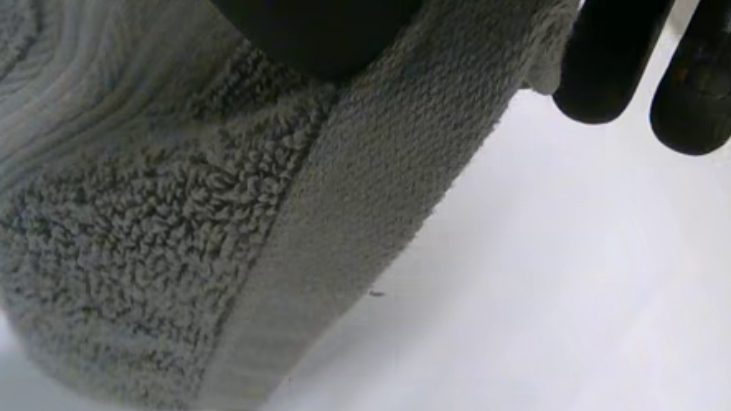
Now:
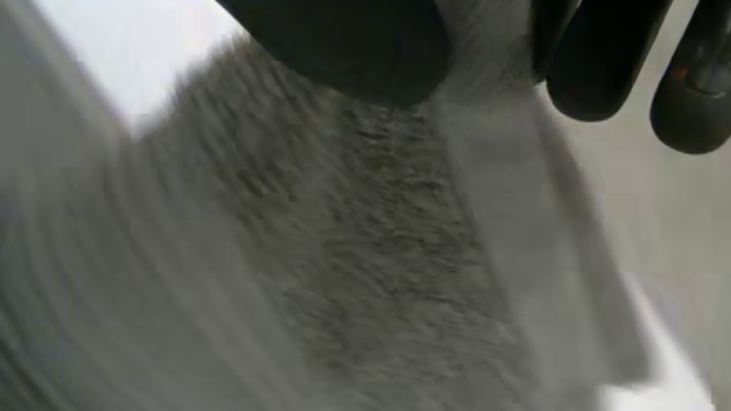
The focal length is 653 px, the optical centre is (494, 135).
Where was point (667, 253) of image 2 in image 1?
out of view
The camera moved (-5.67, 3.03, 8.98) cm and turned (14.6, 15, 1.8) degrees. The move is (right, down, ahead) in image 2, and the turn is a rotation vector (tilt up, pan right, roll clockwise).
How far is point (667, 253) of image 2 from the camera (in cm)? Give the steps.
Match in image 1: out of view, so can't triangulate
Estimated depth ≈ 63.5 cm
